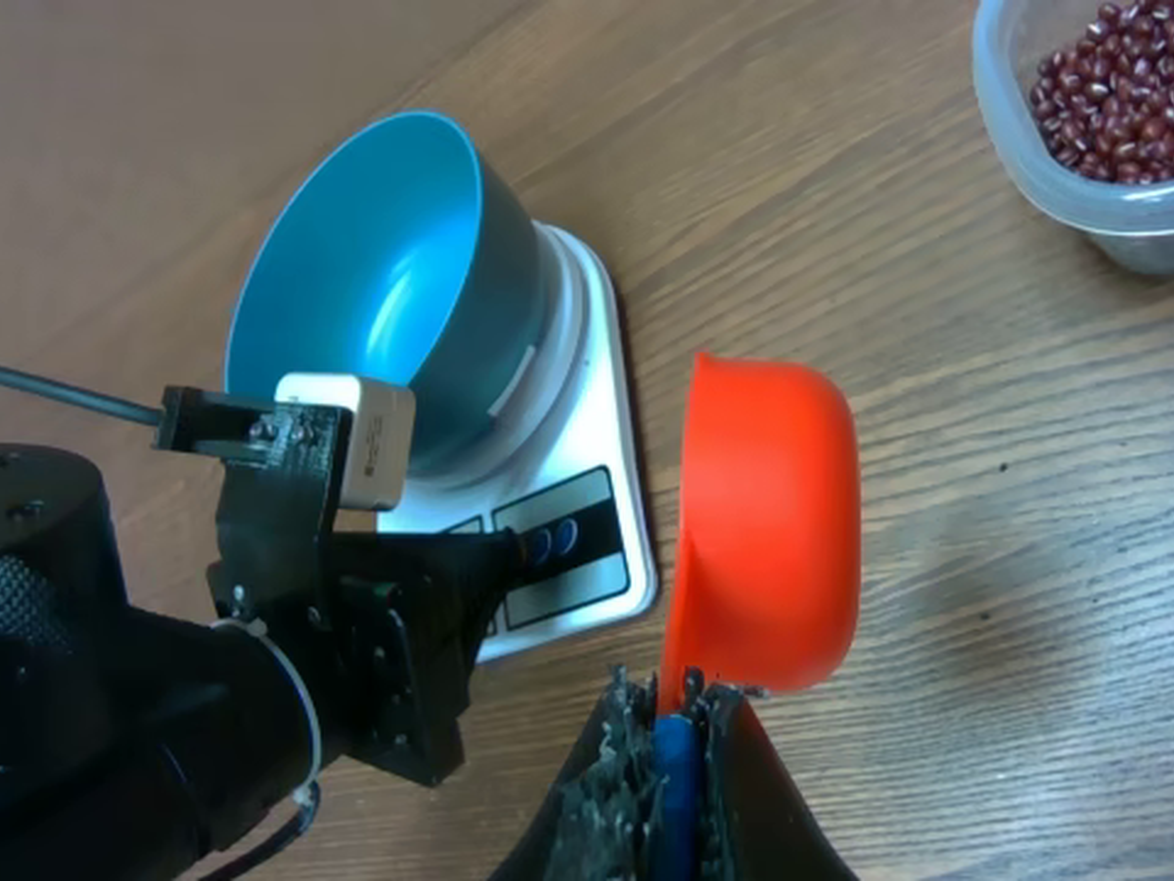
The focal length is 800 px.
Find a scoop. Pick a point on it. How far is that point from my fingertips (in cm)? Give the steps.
Where the fingertips would meet: at (695, 728), depth ≈ 9.5 cm
Scoop: at (761, 625), depth ≈ 11.0 cm
Forward = object depth - fingertip depth = 11.0 - 9.5 = 1.5 cm
Right of the fingertips ≈ 0.9 cm
Down from the fingertips ≈ -0.9 cm
Total distance = √(forward² + right² + down²) = √(1.5² + 0.9² + (-0.9)²) = 2.0 cm
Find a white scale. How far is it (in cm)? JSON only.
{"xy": [544, 478], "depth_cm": 35.7}
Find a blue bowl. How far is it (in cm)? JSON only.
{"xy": [397, 285], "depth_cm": 41.7}
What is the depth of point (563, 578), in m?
0.340
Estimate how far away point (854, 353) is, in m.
0.321
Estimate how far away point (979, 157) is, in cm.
32.0
